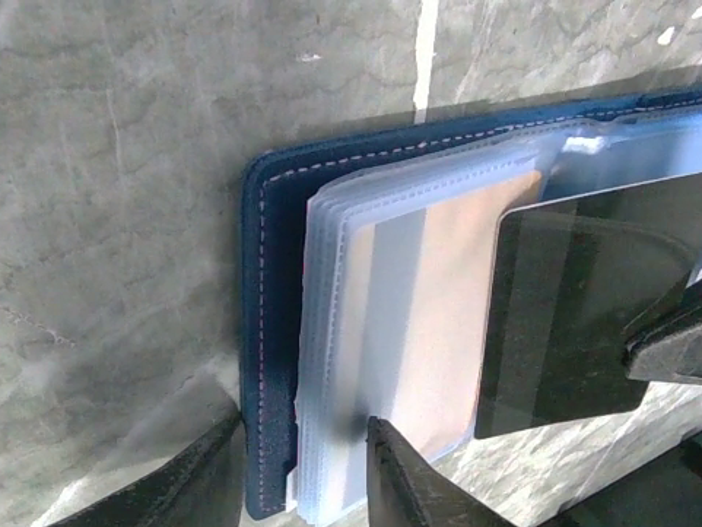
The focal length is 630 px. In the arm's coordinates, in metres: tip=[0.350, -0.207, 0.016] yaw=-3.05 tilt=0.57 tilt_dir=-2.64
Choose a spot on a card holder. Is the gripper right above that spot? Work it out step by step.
Card holder: at (288, 174)
Going straight down, the gripper lands at: (301, 428)
Gap right in the image ≈ -0.001 m
Gap up in the image ≈ 0.062 m
Image right, in the arm's axes = (cos(yaw), sin(yaw)) = (cos(-3.05), sin(-3.05)) = (-0.996, -0.091)
Image up, in the arm's axes = (-sin(yaw), cos(yaw)) = (0.091, -0.996)
Move = gap right × image right + gap up × image up = -0.001 × (-0.996, -0.091) + 0.062 × (0.091, -0.996) = (0.007, -0.062) m
Goal = tip + move = (0.350, -0.207) + (0.007, -0.062) = (0.357, -0.269) m
Distance to move = √(0.007² + (-0.062)²) = 0.062 m
Lined up (within 0.02 m)? 0.062 ≥ 0.02, so no
